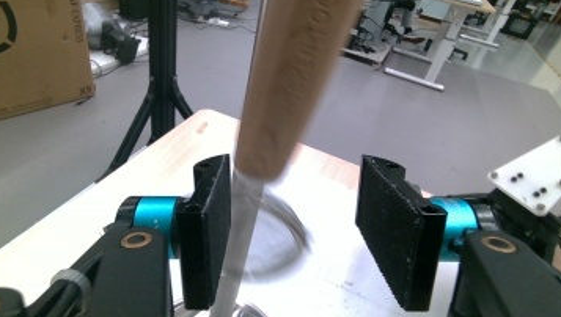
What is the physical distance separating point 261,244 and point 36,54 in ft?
5.230

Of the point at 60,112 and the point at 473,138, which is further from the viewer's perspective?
the point at 473,138

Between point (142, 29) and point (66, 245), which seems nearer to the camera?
point (66, 245)

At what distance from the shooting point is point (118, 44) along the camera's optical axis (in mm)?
2083

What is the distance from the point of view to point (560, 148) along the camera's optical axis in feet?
1.049

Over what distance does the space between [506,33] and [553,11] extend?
836 mm

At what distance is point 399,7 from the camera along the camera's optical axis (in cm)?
338.9

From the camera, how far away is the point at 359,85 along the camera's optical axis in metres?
2.728

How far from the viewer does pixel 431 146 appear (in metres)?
2.159

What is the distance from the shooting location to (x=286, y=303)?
0.385 meters

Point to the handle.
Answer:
(299,65)

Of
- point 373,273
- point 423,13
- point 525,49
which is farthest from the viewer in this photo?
point 525,49

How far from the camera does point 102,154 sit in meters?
1.438

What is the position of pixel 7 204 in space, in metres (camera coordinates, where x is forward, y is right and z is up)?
(1.123, -0.949, -0.161)

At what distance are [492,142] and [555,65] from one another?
9.845ft

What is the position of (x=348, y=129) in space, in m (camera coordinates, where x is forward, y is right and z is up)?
(2.124, 0.412, 0.177)

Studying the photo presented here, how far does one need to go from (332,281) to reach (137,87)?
6.163 ft

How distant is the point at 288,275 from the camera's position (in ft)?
1.364
